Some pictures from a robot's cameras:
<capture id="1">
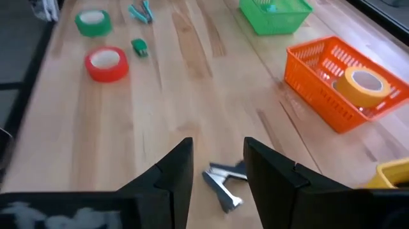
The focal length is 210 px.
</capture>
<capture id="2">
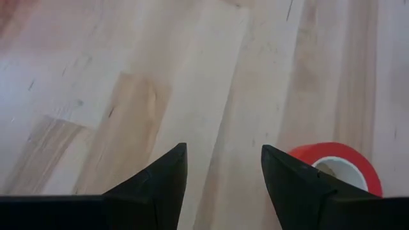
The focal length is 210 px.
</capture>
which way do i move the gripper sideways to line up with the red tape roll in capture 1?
Left.
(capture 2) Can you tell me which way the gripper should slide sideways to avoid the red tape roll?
Left.
